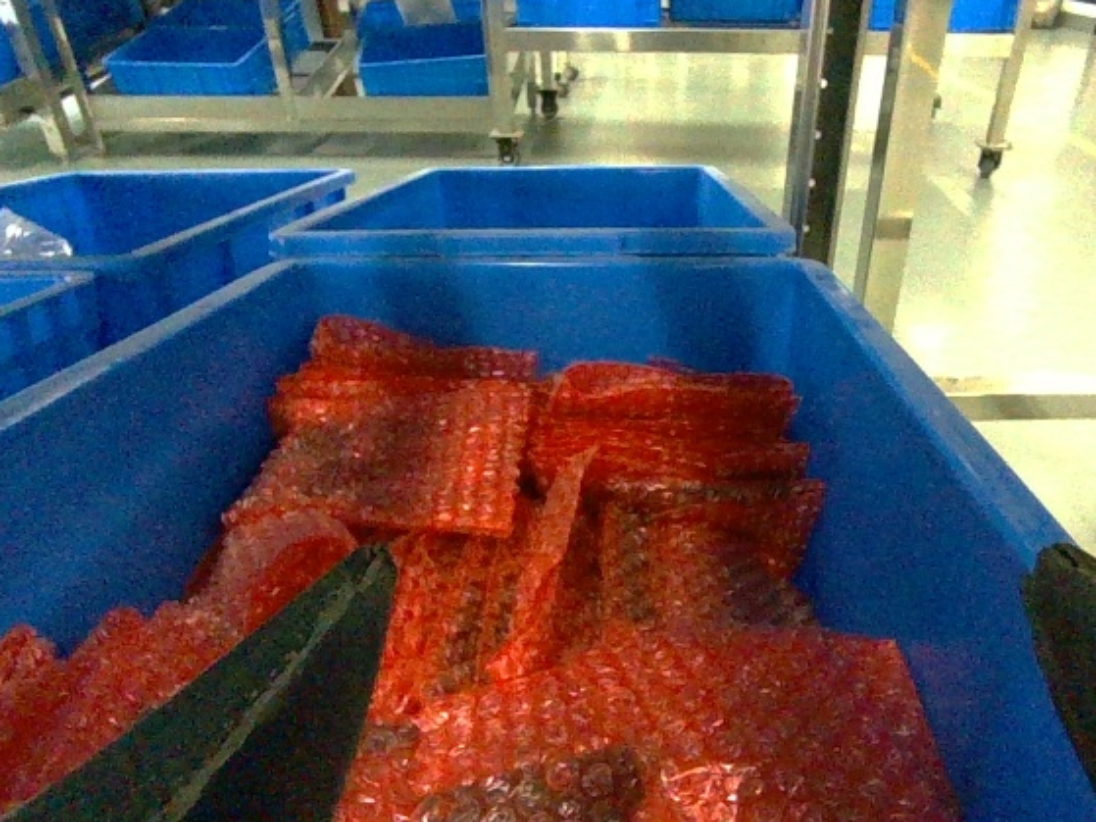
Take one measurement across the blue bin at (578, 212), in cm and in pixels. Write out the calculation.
Physical size ≈ 35.8 cm
Edge pixels: (318, 212), (773, 212)
Apparent size = 773 − 318 = 455 px
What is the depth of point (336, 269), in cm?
50.1
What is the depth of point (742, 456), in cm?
42.3
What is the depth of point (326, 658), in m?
0.079
